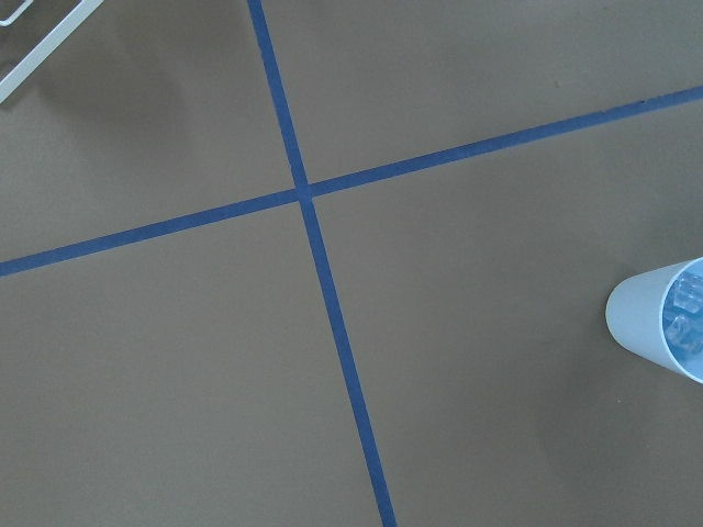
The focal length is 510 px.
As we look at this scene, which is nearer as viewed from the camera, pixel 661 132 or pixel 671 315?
pixel 671 315

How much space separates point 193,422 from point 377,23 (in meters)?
0.323

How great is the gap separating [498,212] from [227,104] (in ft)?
0.706

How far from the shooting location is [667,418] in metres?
0.375

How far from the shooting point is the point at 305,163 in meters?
0.377

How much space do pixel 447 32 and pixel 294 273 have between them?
0.703ft

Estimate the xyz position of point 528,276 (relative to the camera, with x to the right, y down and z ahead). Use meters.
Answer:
(0.130, 0.007, 0.377)

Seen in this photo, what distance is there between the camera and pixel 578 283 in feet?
1.240

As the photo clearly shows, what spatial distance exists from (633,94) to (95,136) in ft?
1.320

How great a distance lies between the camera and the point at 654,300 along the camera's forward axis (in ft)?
1.010

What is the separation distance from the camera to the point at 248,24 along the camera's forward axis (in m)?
0.380

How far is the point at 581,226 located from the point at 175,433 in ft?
1.094

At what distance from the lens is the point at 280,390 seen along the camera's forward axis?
1.215 ft

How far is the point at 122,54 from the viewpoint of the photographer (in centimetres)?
37.8

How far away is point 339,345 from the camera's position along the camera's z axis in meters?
0.373

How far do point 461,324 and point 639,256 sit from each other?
0.143 m

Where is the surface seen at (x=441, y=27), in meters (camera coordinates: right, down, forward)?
(0.067, -0.179, 0.383)

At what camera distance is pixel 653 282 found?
1.060ft

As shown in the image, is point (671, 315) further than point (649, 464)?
No

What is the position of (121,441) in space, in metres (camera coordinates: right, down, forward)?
(-0.166, 0.126, 0.367)
